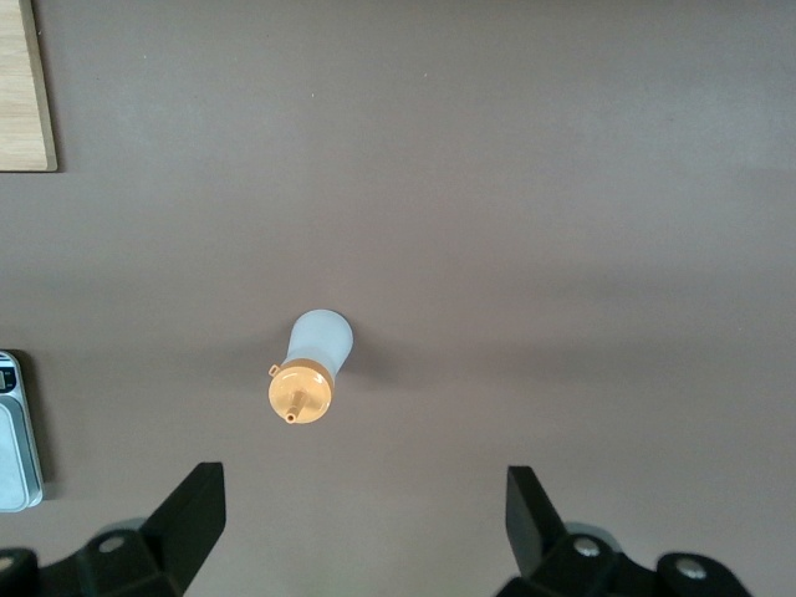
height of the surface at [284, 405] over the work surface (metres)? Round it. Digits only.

0.16

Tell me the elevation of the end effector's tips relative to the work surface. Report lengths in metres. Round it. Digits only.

0.39

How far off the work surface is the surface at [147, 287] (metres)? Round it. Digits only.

0.00

